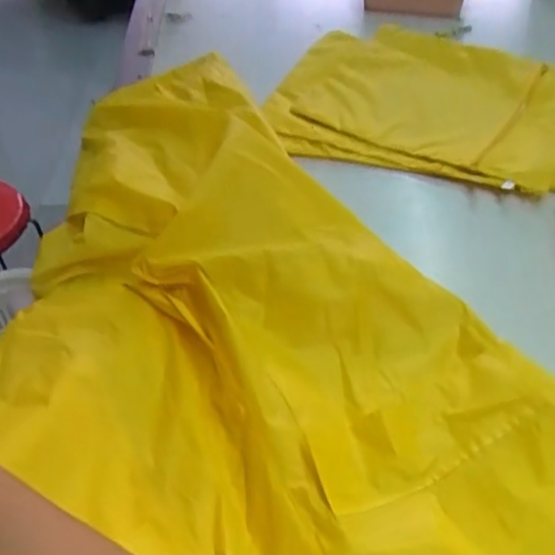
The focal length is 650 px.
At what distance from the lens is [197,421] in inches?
19.72

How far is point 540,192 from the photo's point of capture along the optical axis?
683 millimetres

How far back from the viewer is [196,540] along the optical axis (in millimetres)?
431

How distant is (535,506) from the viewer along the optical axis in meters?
0.436

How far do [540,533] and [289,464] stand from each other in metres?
0.173

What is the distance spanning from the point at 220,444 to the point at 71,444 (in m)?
0.106

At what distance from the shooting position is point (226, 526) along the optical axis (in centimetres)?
44.0

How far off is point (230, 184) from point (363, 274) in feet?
0.528

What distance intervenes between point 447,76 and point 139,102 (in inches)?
16.41

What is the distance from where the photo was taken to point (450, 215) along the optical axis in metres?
0.698

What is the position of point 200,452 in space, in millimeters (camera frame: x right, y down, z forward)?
(-57, 129, 478)

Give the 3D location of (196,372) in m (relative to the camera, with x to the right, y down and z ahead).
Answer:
(-0.067, 0.078, 0.534)

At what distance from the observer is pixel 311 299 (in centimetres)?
55.8

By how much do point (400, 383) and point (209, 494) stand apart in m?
0.172

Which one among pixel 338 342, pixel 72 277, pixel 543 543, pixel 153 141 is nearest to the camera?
pixel 543 543

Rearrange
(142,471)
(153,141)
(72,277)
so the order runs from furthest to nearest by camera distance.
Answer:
(153,141) > (72,277) > (142,471)

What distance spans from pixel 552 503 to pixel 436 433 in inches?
3.63

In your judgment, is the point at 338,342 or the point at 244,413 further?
the point at 338,342

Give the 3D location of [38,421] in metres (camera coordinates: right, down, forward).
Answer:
(-0.172, 0.104, 0.474)

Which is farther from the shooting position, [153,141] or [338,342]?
[153,141]

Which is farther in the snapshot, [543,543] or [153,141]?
[153,141]

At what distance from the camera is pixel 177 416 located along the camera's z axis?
0.506 metres

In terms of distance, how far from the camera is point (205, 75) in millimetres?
810
